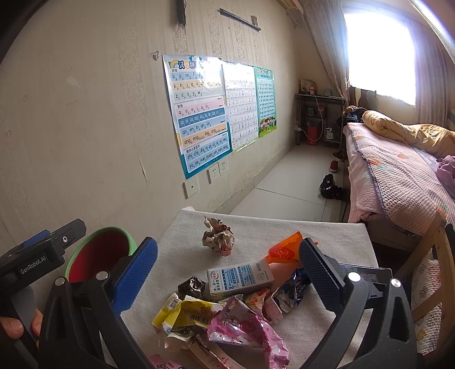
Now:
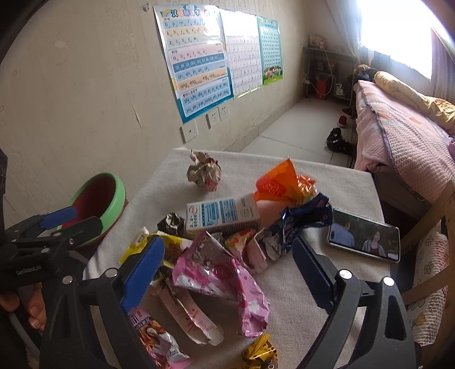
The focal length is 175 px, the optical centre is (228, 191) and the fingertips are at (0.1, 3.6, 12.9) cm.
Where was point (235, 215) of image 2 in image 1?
[253, 279]
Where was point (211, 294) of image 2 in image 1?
[240, 344]
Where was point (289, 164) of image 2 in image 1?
[299, 235]
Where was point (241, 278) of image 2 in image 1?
[265, 330]
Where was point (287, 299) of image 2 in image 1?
[301, 341]
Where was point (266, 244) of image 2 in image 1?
[279, 300]
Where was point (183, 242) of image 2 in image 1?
[213, 305]
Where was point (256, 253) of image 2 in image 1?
[274, 308]
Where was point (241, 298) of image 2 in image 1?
[267, 345]
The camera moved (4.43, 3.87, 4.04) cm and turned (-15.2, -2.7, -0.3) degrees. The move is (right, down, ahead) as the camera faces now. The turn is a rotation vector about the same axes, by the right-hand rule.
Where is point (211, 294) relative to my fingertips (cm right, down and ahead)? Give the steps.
Match in image 1: (240, 344)
Lens distortion: too large to triangulate
Depth ≈ 17.7 cm
Right of the camera ≈ -2.0 cm
Down from the camera ≈ 11.9 cm
Offset = (right, down, depth) - fingertips = (-2.0, 11.9, 17.7) - (0.1, 3.6, 12.9) = (-2.1, 8.3, 4.8) cm
Is that point where the fingertips would close? no
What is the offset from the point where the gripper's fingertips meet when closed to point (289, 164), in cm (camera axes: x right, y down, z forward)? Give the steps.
Match in image 1: (299, 235)
Lens distortion: too large to triangulate
Depth ≈ 22.3 cm
Right of the camera ≈ 8.3 cm
Down from the camera ≈ -3.6 cm
Offset = (right, down, depth) - fingertips = (8.3, -3.6, 22.3) - (0.1, 3.6, 12.9) = (8.2, -7.2, 9.4) cm
Is that point where the fingertips would close? no
